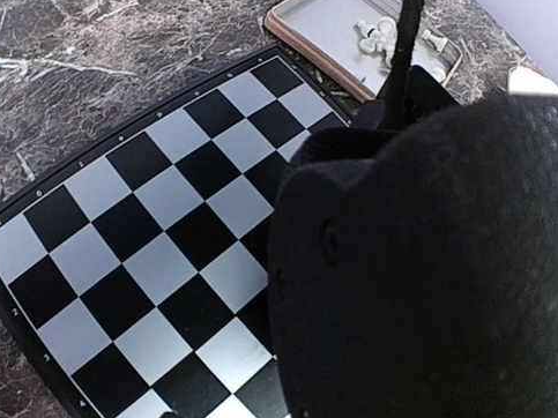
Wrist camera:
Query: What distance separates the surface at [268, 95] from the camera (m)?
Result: 0.285 metres
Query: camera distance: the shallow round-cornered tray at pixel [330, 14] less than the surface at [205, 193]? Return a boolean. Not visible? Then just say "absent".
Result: False
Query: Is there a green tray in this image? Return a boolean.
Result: False
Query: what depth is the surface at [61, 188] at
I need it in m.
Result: 0.216 metres
